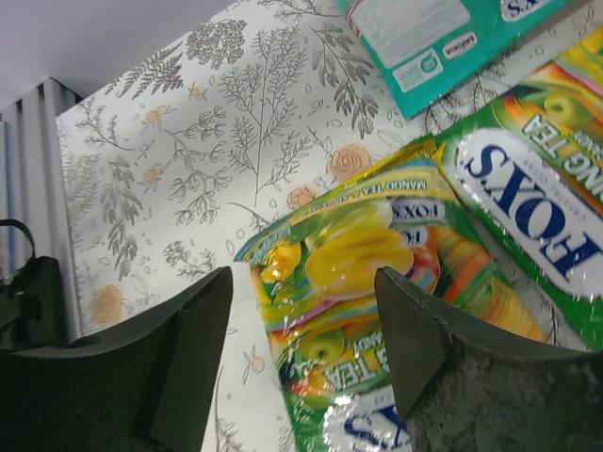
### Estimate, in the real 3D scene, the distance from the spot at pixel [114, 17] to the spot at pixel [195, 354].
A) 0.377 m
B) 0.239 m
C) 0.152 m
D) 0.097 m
A)

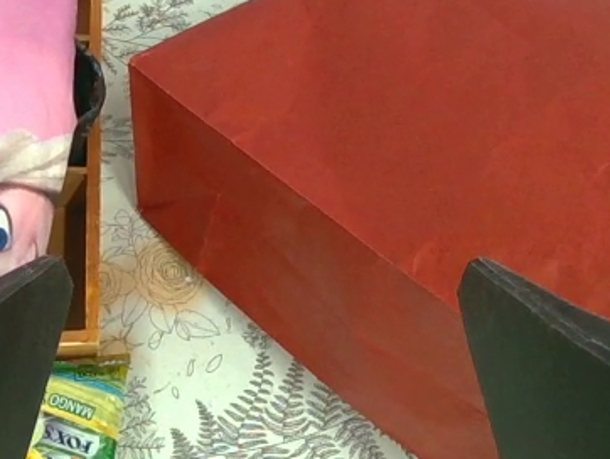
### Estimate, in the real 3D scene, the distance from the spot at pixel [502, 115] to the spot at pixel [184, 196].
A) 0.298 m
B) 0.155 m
B)

